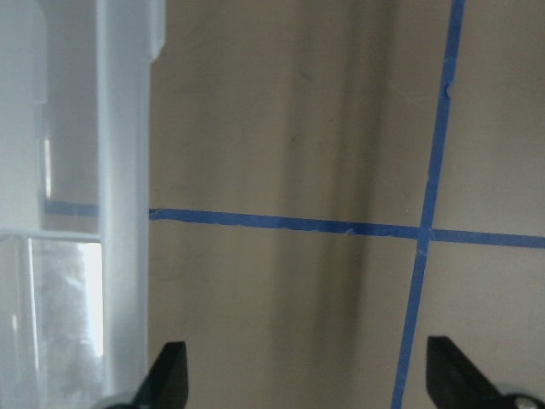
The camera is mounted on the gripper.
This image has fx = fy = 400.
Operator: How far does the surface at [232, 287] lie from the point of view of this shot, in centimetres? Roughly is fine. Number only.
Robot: 33
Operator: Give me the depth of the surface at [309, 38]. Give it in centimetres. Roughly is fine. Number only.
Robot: 29
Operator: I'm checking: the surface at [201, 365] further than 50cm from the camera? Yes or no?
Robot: No.
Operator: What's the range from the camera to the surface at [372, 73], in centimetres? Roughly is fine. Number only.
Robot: 30
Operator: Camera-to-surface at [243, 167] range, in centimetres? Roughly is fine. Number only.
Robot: 31
